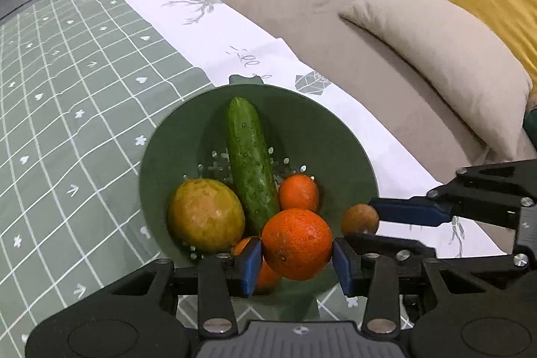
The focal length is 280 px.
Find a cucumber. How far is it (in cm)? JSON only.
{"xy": [246, 142], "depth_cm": 24.3}
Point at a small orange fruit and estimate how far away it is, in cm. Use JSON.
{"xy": [295, 238], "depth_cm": 14.1}
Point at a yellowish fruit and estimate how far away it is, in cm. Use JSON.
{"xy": [206, 216], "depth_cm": 20.5}
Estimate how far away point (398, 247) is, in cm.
14.1
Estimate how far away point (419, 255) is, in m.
0.13
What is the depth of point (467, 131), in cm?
46.3
